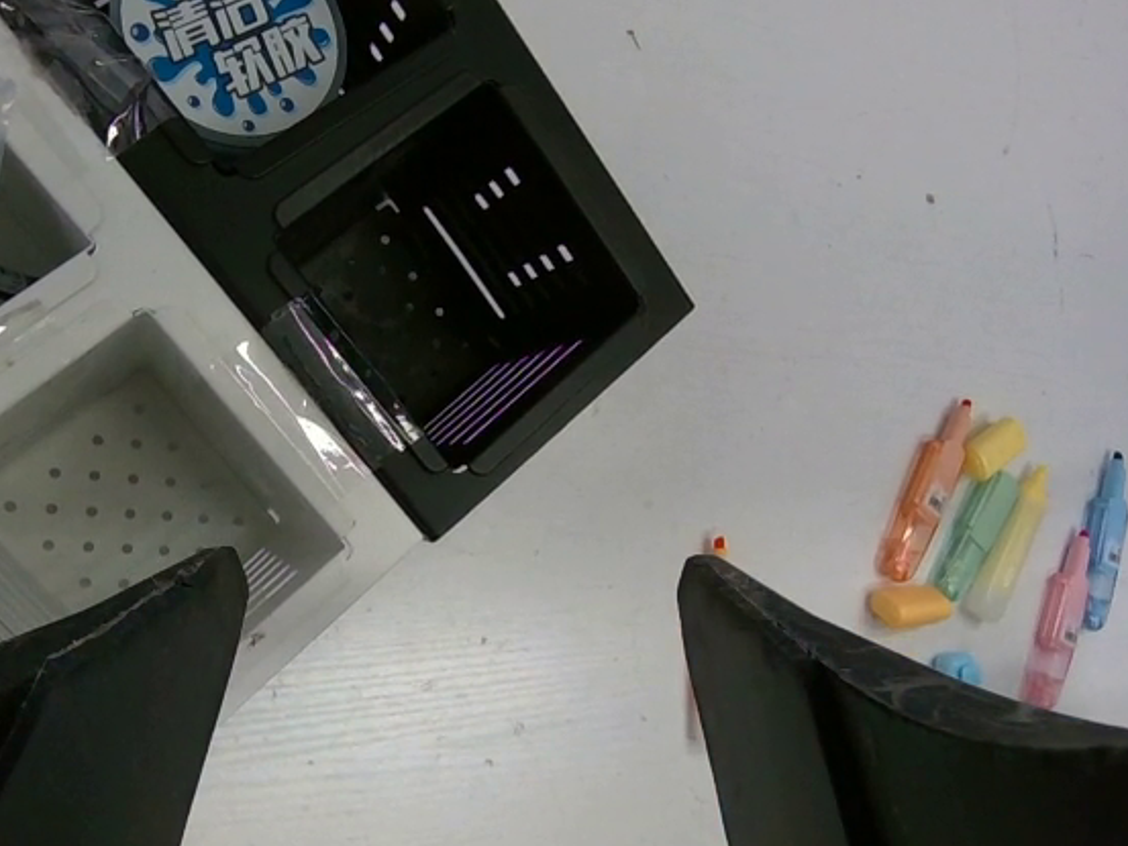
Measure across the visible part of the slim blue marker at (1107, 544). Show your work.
Physical span ≈ 10.0 cm
Edges: (1107, 465), (1107, 620)
Apparent span = 620 - 465 = 155 px
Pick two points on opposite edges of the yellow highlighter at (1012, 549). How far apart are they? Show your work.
Physical span ≈ 9.8 cm
Edges: (978, 619), (1048, 478)
Apparent span = √((1048 - 978)² + (619 - 478)²) = 157 px
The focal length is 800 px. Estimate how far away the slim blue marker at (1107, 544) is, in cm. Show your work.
Distance from the camera = focal length × physical span / apparent span = 800 × 10.0 / 155 = 51.6 cm
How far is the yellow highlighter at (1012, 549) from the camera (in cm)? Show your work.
Distance from the camera = focal length × physical span / apparent span = 800 × 9.8 / 157 = 49.9 cm
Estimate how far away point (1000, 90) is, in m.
0.476
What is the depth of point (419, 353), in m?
0.318
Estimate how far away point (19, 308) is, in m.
0.170
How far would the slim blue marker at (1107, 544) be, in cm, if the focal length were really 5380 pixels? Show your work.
Distance from the camera = focal length × physical span / apparent span = 5380 × 10.0 / 155 = 347.1 cm
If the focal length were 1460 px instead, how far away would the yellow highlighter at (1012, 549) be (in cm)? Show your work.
Distance from the camera = focal length × physical span / apparent span = 1460 × 9.8 / 157 = 91.1 cm
